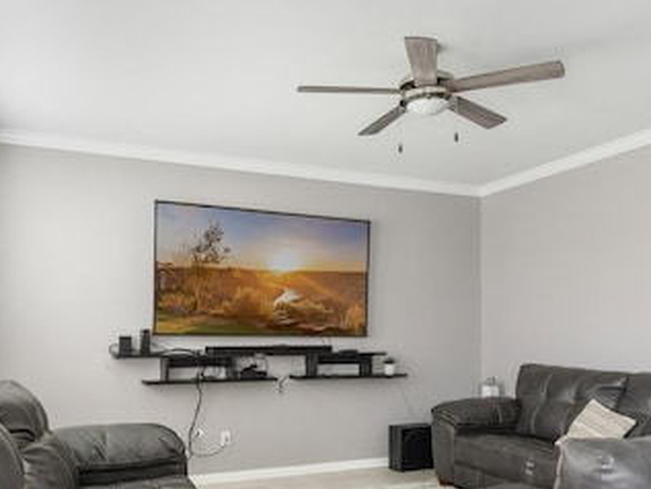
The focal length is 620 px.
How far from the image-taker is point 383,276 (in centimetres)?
557

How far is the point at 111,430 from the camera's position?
322 centimetres

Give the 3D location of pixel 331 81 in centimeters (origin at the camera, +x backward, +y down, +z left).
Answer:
(-363, -89, -4)

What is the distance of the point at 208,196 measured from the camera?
16.5 feet

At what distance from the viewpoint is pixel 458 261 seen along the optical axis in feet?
19.4

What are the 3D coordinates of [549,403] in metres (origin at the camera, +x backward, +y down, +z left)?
(-4.49, 1.19, -1.67)

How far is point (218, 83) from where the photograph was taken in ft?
12.1

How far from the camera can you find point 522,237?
5.54 metres

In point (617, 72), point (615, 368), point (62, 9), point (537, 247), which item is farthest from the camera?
point (537, 247)

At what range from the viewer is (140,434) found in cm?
321

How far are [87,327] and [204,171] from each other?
4.92 ft

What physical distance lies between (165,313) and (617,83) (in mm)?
3404

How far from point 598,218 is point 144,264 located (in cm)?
349

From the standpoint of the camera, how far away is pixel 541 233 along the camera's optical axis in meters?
5.34

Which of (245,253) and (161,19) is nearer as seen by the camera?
(161,19)

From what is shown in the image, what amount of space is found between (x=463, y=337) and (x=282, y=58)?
3.44 meters

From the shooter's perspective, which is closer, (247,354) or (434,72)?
(434,72)

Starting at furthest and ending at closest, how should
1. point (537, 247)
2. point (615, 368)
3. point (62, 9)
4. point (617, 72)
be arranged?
point (537, 247)
point (615, 368)
point (617, 72)
point (62, 9)

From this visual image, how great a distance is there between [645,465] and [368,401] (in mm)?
4133

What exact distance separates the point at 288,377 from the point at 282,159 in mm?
1775

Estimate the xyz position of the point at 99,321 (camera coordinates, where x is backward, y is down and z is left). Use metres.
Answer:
(-4.60, 0.59, 1.67)

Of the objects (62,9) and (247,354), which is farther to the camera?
(247,354)

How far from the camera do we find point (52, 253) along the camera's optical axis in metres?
4.55
